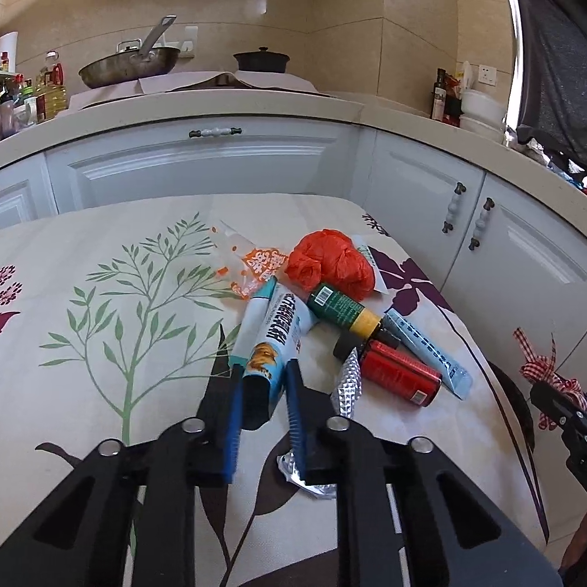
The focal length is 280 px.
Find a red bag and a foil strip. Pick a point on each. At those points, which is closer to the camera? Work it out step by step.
Red bag: at (324, 255), depth: about 20.0 cm
Foil strip: at (347, 392), depth: about 12.7 cm
Comparison: 12.7 < 20.0
Closer: foil strip
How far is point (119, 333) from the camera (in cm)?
18.3
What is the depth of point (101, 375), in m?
0.155
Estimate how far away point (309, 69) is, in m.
0.877
